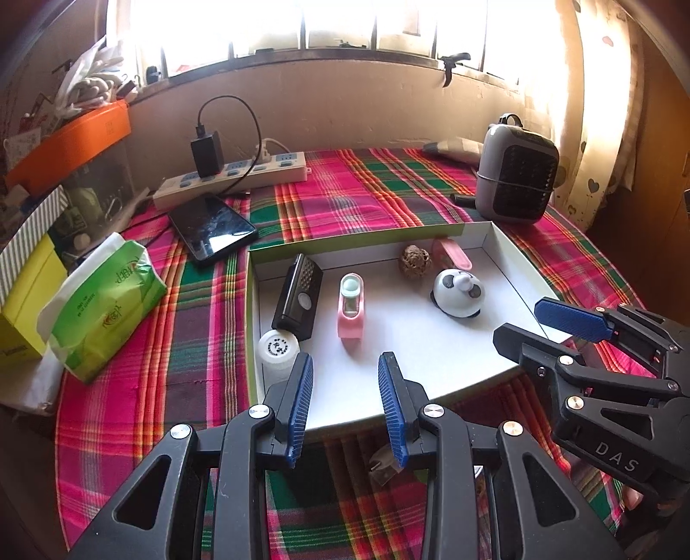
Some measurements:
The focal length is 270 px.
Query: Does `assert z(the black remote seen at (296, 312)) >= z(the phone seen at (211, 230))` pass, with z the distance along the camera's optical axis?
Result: No
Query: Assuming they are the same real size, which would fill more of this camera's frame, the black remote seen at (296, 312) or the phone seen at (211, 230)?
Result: The black remote
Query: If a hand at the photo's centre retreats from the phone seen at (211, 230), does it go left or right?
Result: Right
